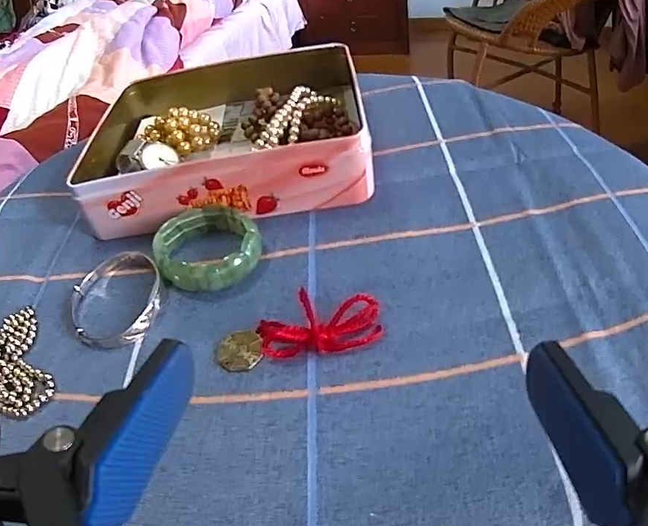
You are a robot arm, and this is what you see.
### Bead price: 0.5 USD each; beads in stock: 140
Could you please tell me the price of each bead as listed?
Each bead is listed at 0.5 USD.

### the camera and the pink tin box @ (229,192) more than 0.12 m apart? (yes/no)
Yes

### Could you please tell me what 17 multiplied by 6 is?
17 multiplied by 6 is 102.

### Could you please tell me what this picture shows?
It shows a table with a blue checked cloth, holding a pink tin of beaded jewellery and several accessories, with a gripper's two jaws in the foreground.

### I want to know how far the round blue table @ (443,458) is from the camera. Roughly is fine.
Somewhere near 0.16 m.

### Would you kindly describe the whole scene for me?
A table covered with a blue cloth with orange and white lines holds an open tin of beads, a green bangle, a silver bangle and a red knotted cord with a coin-like piece. Two blue and black gripper jaws reach in from the bottom of the view. Behind the table are a bed with colourful bedding and a wicker chair.

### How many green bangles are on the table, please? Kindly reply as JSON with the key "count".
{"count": 1}

